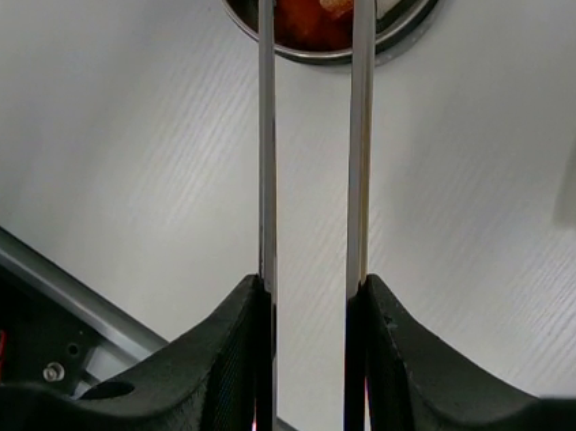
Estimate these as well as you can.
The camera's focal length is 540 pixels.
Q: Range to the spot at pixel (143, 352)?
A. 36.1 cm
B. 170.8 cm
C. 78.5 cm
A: A
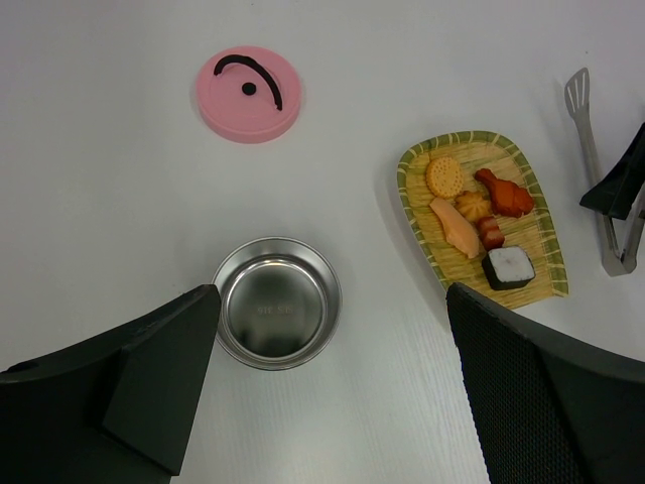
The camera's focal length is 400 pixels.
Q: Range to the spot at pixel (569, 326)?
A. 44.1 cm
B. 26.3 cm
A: A
